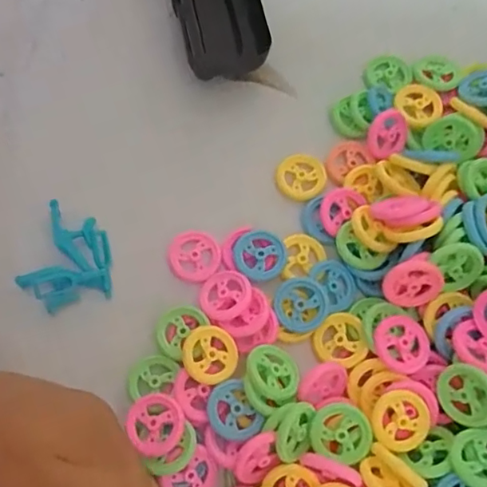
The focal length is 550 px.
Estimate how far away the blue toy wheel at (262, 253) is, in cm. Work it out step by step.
Edge pixels: (231, 256), (286, 256)
Physical size ~ 3.1 cm
Apparent size = 286 - 231 = 55 px
Depth = focal length * physical size / apparent size = 550 * 3.1 / 55 = 31.0 cm
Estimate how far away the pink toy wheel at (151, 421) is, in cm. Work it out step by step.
Edge pixels: (155, 393), (155, 458)
Physical size ~ 3.3 cm
Apparent size = 458 - 393 = 65 px
Depth = focal length * physical size / apparent size = 550 * 3.3 / 65 = 27.9 cm
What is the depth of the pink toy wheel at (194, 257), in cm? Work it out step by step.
Edge pixels: (166, 257), (222, 257)
Physical size ~ 3.1 cm
Apparent size = 222 - 166 = 56 px
Depth = focal length * physical size / apparent size = 550 * 3.1 / 56 = 30.4 cm
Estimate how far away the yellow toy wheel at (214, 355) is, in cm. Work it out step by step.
Edge pixels: (210, 324), (210, 387)
Physical size ~ 3.2 cm
Apparent size = 387 - 324 = 63 px
Depth = focal length * physical size / apparent size = 550 * 3.2 / 63 = 27.9 cm
